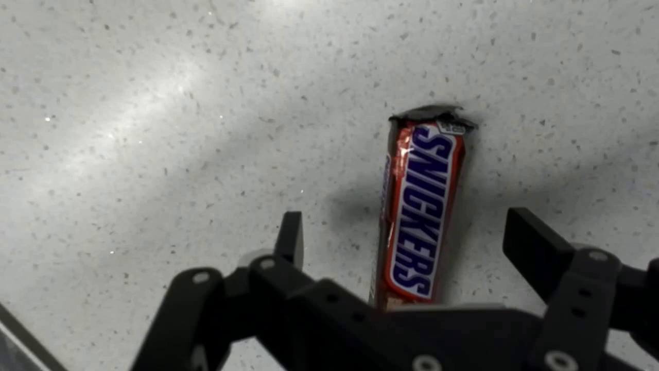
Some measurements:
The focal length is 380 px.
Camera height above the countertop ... 6.9 inches
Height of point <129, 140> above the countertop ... 0.0 inches
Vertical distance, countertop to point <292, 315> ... 3.6 inches
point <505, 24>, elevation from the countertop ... 0.0 inches
